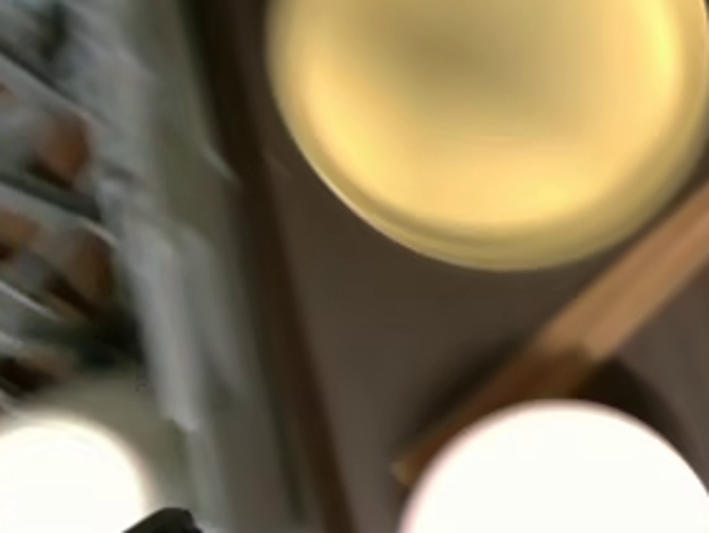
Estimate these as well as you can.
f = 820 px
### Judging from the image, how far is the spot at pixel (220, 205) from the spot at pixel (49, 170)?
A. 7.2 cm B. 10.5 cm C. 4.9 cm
A.

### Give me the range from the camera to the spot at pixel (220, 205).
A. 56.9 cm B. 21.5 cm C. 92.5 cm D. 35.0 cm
D.

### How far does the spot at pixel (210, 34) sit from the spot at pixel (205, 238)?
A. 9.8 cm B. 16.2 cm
A.

